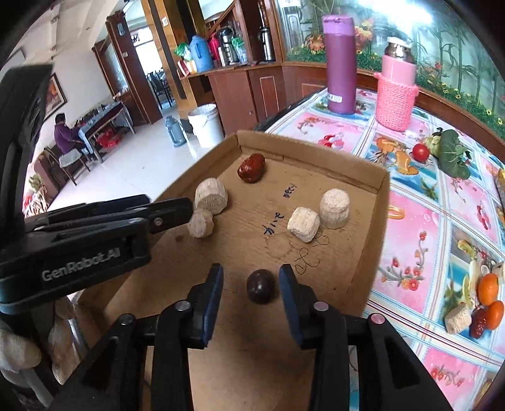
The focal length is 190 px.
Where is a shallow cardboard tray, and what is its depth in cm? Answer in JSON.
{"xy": [378, 202], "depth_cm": 16.7}
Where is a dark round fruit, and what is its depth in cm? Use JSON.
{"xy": [260, 285], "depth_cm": 13.1}
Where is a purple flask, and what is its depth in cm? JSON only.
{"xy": [340, 63], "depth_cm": 24.6}
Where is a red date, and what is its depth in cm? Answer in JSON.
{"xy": [251, 167], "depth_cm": 21.5}
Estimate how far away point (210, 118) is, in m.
1.600
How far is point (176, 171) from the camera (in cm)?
167.8
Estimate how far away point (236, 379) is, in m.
0.107
